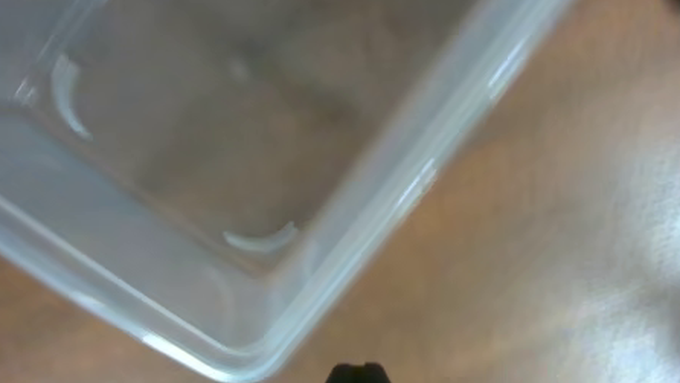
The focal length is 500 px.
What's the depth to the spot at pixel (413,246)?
10.8 inches.
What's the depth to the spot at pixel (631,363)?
11.2 inches.
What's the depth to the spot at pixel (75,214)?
10.4 inches.
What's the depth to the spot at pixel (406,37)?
10.5 inches.
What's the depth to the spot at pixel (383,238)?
10.8 inches.
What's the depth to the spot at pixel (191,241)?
10.7 inches.
